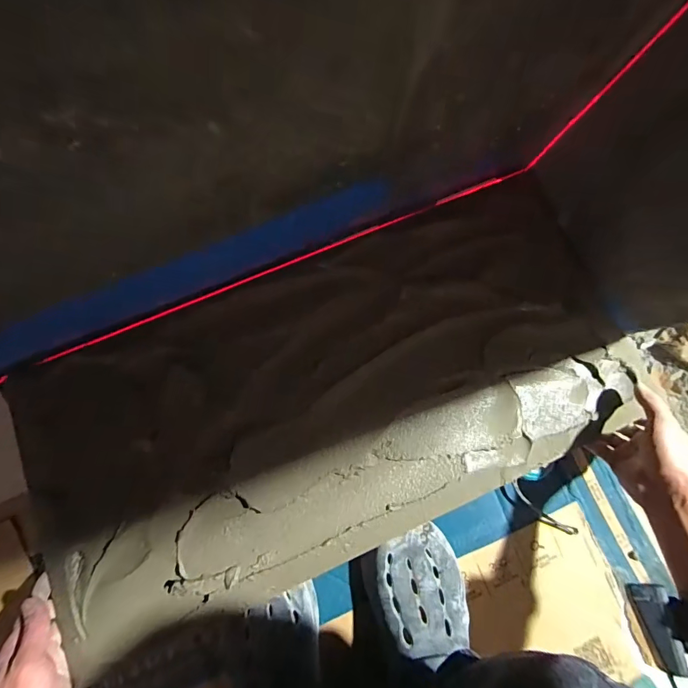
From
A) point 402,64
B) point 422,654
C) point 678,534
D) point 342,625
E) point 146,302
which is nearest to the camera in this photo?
point 402,64

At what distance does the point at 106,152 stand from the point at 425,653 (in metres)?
0.58

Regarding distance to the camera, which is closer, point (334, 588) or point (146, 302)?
point (334, 588)

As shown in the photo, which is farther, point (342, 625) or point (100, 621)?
point (342, 625)

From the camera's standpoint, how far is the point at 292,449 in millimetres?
506

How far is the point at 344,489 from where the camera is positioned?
502 mm

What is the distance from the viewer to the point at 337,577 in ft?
1.81

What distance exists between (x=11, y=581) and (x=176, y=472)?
0.811 feet

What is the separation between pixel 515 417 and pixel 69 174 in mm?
514

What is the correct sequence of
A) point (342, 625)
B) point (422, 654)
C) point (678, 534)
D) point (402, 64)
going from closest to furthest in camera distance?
1. point (402, 64)
2. point (678, 534)
3. point (422, 654)
4. point (342, 625)

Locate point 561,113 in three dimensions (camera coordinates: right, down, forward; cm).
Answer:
(26.5, -28.1, 46.4)

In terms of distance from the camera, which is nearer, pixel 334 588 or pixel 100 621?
pixel 100 621

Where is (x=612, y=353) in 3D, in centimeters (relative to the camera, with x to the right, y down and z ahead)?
(35.9, 1.1, 52.2)

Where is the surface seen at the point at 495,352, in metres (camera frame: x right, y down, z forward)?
(0.202, 0.010, 0.522)

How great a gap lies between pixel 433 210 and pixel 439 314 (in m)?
0.17

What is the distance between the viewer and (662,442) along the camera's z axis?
431 mm

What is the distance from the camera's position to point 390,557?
504mm

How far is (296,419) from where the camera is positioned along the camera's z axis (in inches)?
20.18

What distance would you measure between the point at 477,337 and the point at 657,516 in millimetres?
269

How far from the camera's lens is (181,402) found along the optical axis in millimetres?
542

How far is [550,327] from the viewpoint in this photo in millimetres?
526

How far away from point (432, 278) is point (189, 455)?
399 millimetres

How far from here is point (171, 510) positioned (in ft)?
1.64
